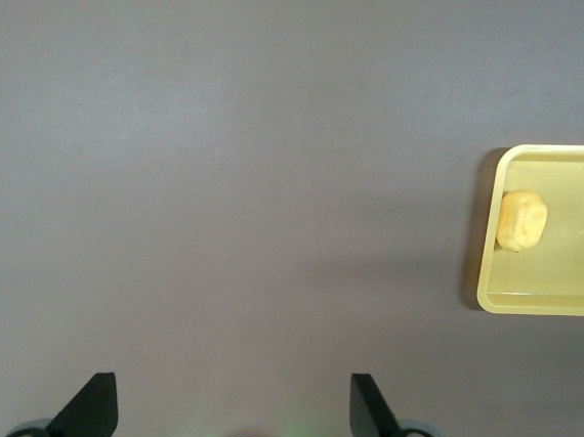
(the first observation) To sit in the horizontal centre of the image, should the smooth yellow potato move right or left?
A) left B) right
A
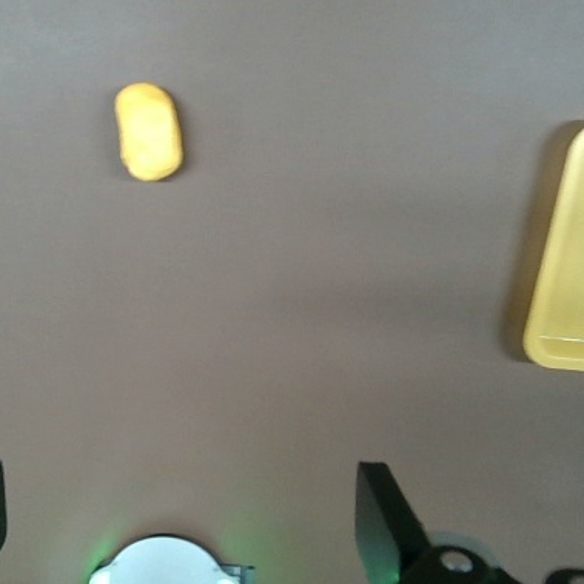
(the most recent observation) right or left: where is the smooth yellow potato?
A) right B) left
B
